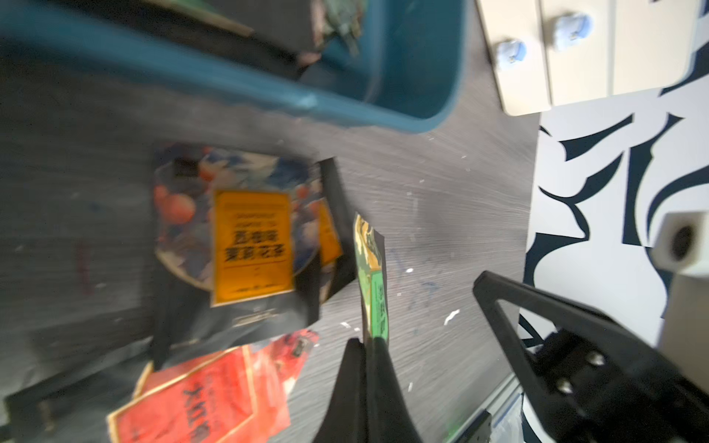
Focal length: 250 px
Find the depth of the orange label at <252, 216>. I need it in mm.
121
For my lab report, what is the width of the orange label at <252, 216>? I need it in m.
0.036
